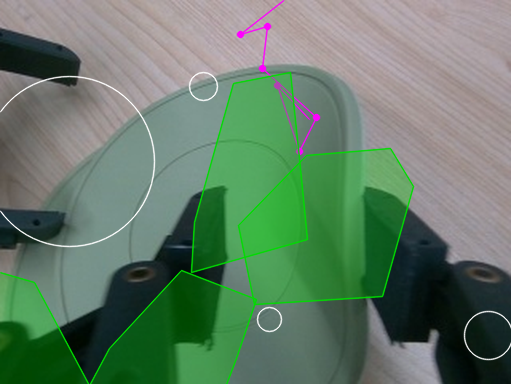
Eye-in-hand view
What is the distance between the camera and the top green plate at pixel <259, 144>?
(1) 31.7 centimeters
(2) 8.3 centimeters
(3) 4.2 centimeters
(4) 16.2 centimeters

(4)

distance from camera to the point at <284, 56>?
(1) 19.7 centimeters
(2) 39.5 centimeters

(1)

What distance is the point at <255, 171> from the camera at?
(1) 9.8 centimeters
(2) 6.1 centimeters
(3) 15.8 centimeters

(3)

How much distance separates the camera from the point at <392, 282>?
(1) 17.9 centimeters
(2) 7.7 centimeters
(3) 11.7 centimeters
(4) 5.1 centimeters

(2)

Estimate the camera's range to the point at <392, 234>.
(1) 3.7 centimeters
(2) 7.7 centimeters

(2)

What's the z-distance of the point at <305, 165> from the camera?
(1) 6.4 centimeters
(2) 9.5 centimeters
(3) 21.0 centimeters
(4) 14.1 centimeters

(4)

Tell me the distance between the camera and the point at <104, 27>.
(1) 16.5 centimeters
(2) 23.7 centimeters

(2)

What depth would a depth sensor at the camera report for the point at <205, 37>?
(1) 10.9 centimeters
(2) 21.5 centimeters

(2)

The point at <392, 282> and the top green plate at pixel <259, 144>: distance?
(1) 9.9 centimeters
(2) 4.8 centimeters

(1)

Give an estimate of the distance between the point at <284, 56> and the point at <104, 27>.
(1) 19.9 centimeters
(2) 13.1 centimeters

(2)

